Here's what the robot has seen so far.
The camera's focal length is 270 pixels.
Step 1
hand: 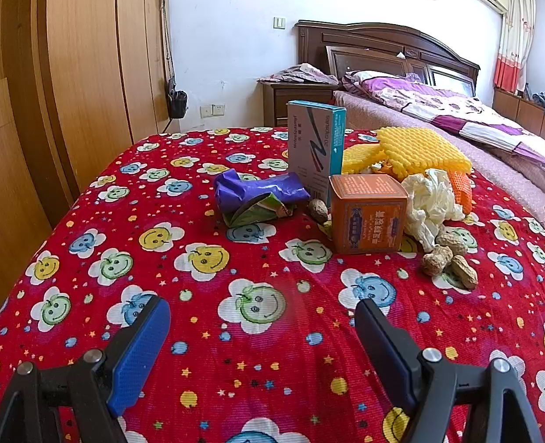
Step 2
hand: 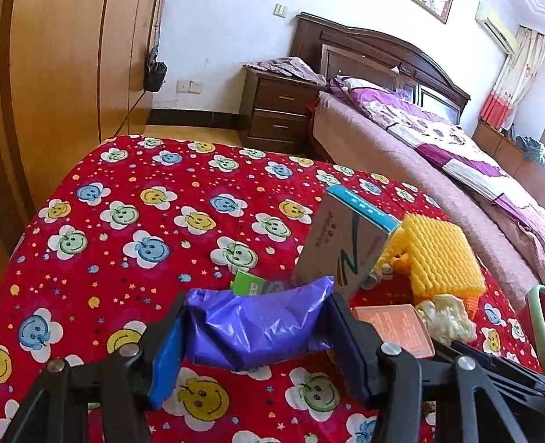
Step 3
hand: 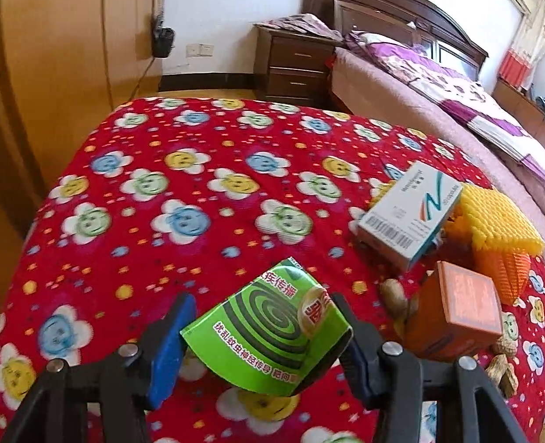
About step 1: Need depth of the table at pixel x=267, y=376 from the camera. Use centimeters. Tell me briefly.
The depth is 11.5 centimeters.
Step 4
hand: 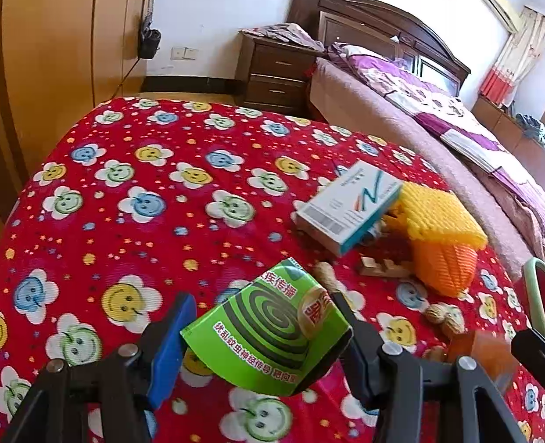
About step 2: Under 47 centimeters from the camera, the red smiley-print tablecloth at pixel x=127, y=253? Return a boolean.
true
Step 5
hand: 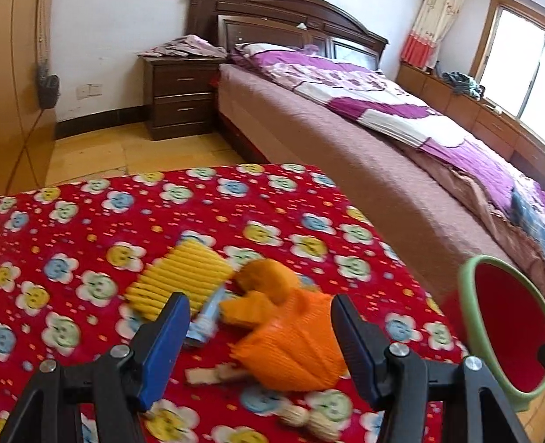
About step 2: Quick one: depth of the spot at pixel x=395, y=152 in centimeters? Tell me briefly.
It's 104.8 centimeters away.
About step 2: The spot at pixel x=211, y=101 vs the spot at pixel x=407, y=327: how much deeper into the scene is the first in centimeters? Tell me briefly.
159.3 centimeters, approximately.
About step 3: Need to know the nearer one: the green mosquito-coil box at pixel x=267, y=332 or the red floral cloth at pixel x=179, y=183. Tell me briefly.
The green mosquito-coil box.
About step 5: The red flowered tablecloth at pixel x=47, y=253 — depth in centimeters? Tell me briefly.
Somewhere near 20.7 centimeters.
